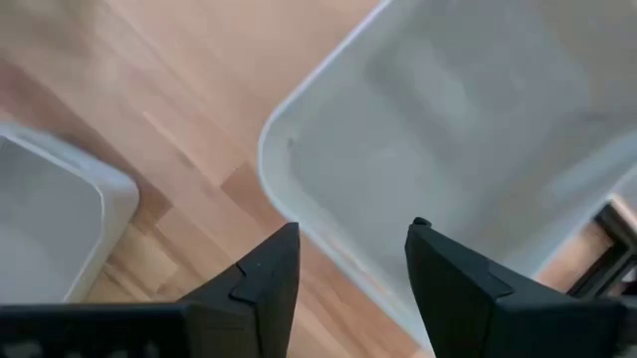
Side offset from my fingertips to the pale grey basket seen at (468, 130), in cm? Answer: Right by 14.3 cm
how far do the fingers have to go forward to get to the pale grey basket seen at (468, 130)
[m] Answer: 0.248 m
